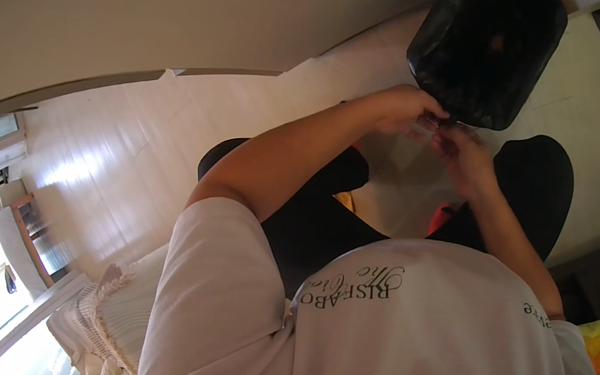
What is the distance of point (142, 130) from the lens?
999mm

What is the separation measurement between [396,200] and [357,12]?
19.50 inches

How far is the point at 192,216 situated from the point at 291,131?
14.1cm

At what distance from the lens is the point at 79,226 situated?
1.565 meters

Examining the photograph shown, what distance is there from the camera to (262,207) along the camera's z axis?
0.313m

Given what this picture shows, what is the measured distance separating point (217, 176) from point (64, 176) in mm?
1848

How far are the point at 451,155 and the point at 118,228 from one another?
5.159ft

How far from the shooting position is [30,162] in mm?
1621

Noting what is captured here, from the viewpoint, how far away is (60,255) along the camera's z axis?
2008mm

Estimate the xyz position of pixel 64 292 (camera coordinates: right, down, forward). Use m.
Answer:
(-1.813, 0.712, 1.484)

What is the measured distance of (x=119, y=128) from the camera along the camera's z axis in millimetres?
1041

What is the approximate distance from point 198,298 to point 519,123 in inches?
31.09

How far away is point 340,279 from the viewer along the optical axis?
0.696ft

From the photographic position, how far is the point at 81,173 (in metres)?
1.279

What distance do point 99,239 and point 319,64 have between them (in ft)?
5.533

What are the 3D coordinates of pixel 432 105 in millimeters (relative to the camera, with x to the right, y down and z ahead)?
(171, -113, 331)

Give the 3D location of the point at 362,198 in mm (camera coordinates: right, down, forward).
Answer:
(176, 28, 788)

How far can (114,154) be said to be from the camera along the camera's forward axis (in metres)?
1.106
